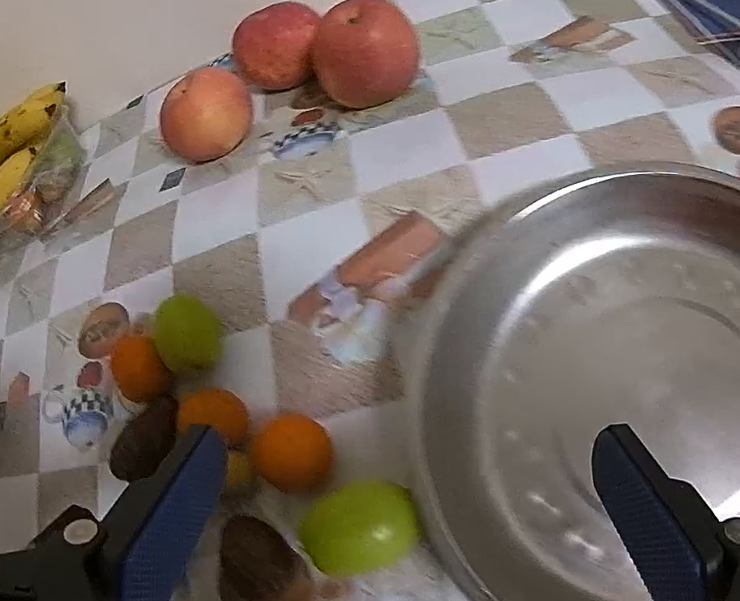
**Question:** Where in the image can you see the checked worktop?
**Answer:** <489, 118>

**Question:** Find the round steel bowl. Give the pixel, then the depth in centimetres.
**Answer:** <660, 410>, 19 centimetres

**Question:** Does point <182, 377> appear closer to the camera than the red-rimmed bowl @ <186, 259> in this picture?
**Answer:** no red-rimmed bowl in this image

